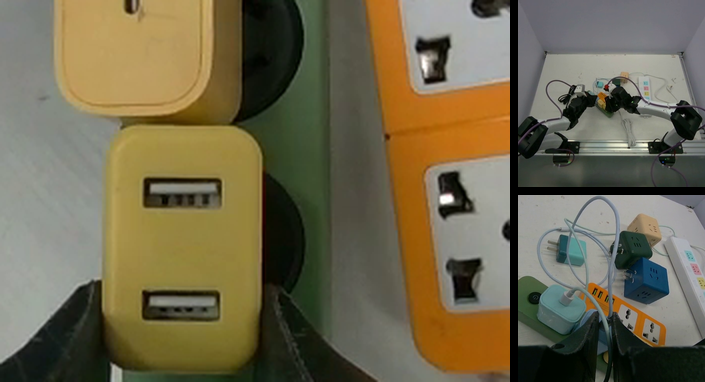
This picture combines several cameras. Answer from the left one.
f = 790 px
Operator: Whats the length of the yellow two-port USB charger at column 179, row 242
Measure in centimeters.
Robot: 4.0 cm
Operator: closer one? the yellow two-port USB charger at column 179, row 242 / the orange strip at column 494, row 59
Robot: The yellow two-port USB charger
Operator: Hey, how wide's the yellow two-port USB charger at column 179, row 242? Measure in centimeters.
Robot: 2.5 cm
